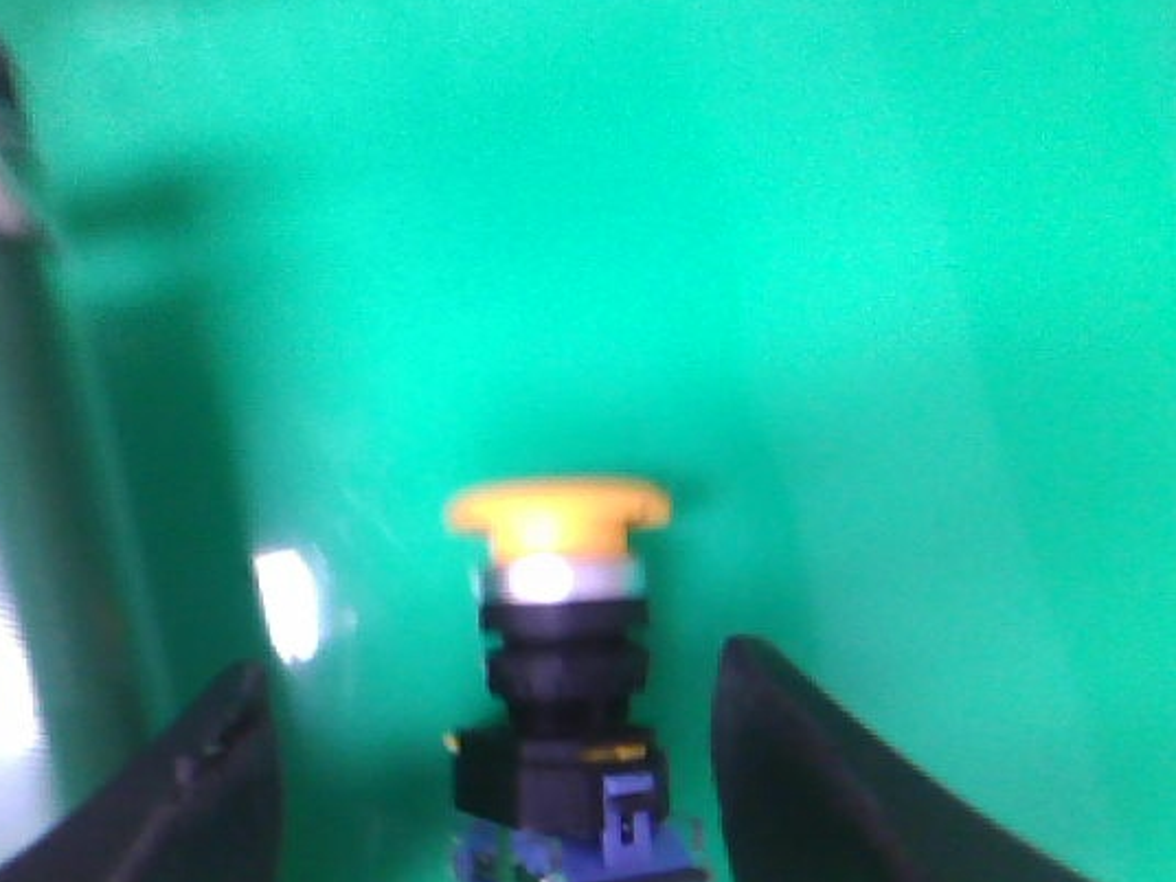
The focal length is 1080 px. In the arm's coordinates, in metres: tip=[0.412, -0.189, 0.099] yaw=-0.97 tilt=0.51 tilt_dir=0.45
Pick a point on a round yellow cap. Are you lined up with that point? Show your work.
Round yellow cap: at (571, 514)
Going straight down, the gripper lands at: (484, 696)
Gap right in the image ~ 0.012 m
Gap up in the image ~ 0.027 m
Image right, in the arm's axes = (cos(yaw), sin(yaw)) = (cos(-0.97), sin(-0.97)) = (0.565, -0.825)
Image up, in the arm's axes = (-sin(yaw), cos(yaw)) = (0.825, 0.565)
Move = gap right * image right + gap up * image up = 0.012 * (0.565, -0.825) + 0.027 * (0.825, 0.565) = (0.029, 0.005) m
Goal = tip + move = (0.412, -0.189) + (0.029, 0.005) = (0.441, -0.184) m
Distance to move = sqrt(0.029**2 + 0.005**2) = 0.029 m
Lined up (within 0.02 m)? 0.029 >= 0.02, so no
